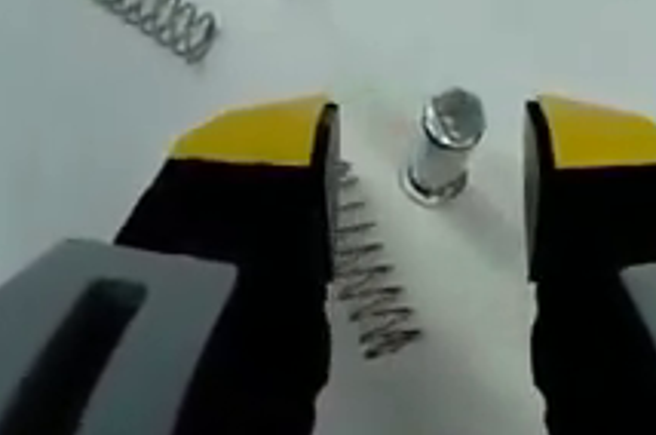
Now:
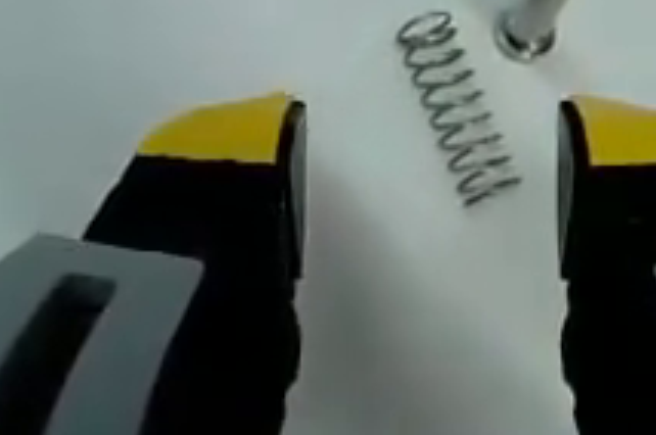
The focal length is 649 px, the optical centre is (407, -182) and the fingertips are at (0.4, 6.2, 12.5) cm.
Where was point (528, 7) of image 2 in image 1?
[429, 160]
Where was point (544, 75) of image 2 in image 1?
[455, 217]
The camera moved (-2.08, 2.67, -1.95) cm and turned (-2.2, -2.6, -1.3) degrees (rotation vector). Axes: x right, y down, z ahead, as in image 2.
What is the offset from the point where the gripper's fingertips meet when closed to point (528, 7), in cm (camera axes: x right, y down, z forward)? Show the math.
In image 1: (429, 160)
Lens distortion: too large to triangulate
Depth by eye: about 15.2 cm
Right of the camera: about 3.0 cm
Down from the camera: about 4.6 cm
Offset = (right, down, depth) - fingertips = (3.0, 4.6, 15.2) - (0.4, 6.2, 12.5) = (2.6, -1.6, 2.7) cm
Would closing now pinch that exact spot? no
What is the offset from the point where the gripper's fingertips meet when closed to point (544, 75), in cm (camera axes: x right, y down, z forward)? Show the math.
In image 1: (455, 217)
Lens distortion: too large to triangulate
Depth by eye: about 16.3 cm
Right of the camera: about 3.7 cm
Down from the camera: about 6.9 cm
Offset = (right, down, depth) - fingertips = (3.7, 6.9, 16.3) - (0.4, 6.2, 12.5) = (3.3, 0.7, 3.8) cm
Would closing now pinch that exact spot? no
